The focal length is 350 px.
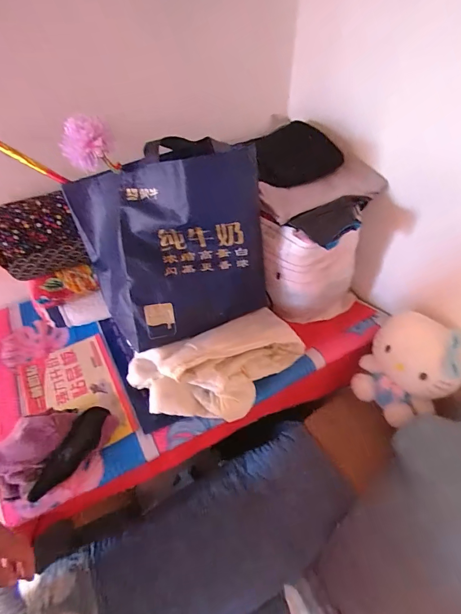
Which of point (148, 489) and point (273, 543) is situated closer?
point (273, 543)

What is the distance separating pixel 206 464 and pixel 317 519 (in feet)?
1.112

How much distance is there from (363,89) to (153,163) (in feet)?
1.725

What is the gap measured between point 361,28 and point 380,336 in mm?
544

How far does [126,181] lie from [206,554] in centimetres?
67.7

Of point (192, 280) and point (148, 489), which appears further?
point (148, 489)

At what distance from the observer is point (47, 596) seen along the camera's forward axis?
2.006 ft

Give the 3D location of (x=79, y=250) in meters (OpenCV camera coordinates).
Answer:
(-0.293, -0.111, 0.690)

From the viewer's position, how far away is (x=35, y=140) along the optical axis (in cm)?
57.1

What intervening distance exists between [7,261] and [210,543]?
2.140 ft

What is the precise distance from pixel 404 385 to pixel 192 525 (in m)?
0.480

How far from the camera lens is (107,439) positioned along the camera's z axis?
605 millimetres

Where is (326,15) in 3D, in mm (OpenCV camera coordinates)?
(150, -457, 555)

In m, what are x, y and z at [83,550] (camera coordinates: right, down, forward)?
(-0.273, 0.455, 0.661)

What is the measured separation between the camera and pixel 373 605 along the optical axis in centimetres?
55.2

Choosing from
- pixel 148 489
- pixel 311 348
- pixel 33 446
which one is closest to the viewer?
pixel 33 446

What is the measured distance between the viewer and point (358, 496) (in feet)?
2.020

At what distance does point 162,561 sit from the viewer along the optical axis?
65.2 centimetres

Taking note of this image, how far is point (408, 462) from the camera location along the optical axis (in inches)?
21.43

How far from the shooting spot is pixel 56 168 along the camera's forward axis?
637 millimetres

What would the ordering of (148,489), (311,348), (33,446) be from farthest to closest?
(148,489) > (311,348) > (33,446)

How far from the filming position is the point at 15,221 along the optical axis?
0.652 metres

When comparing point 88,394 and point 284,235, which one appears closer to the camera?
point 284,235
